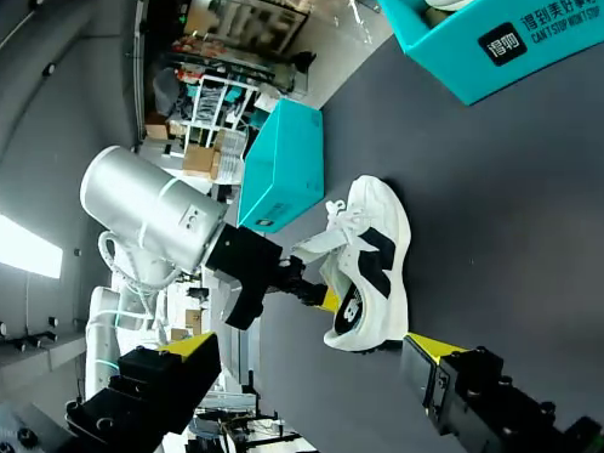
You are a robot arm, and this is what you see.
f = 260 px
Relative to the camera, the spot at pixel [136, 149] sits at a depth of 435.9 centimeters.
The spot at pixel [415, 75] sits 39.4 centimeters from the camera.
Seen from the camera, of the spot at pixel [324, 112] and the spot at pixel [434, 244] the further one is the spot at pixel [324, 112].
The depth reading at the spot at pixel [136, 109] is 372.4 centimeters.
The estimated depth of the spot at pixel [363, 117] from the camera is 53.6 centimeters.
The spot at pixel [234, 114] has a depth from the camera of 372.4 centimeters.
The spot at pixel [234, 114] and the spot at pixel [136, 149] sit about 246.5 centimeters from each other.
